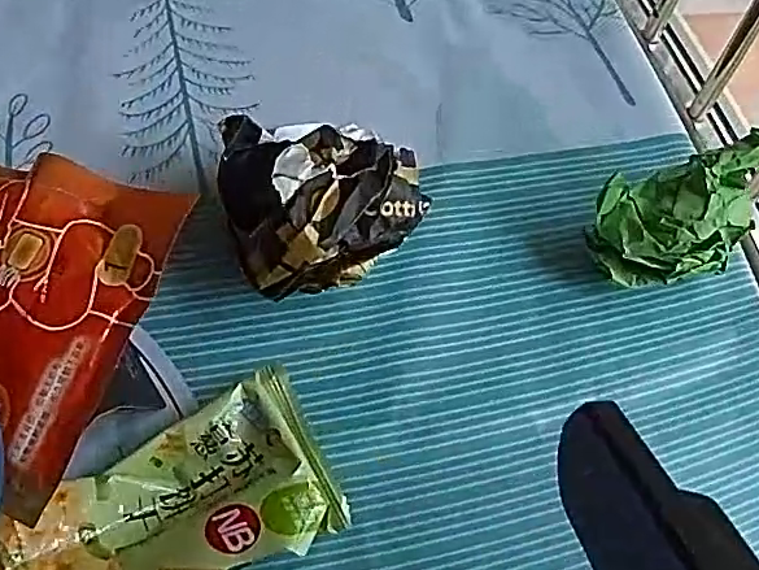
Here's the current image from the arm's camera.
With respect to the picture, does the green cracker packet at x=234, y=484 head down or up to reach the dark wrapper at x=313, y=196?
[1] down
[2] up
2

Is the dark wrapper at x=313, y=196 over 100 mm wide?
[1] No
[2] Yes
1

